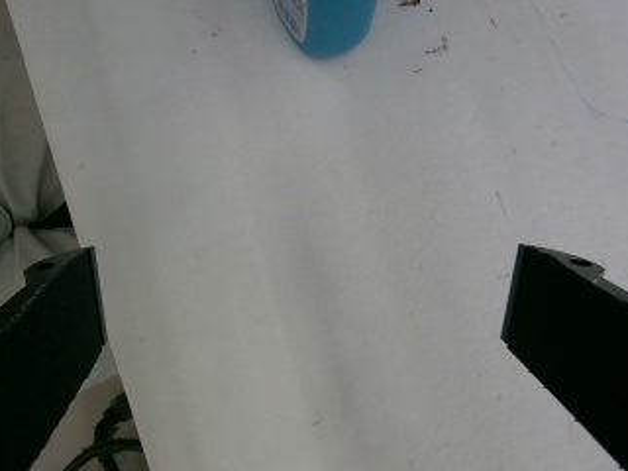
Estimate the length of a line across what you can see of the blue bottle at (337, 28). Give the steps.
True size ≈ 4.5 cm
Endpoints: (287, 28), (367, 28)
Size in the image = 367 − 287 = 80 px
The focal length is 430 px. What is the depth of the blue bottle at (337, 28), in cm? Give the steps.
Distance = focal length × true size ÷ size in the image = 430 × 4.5 ÷ 80 = 24.2 cm
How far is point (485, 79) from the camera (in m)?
0.245
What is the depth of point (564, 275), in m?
0.079
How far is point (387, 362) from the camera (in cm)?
23.7
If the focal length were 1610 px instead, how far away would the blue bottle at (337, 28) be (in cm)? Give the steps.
Distance = focal length × true size ÷ size in the image = 1610 × 4.5 ÷ 80 = 90.6 cm
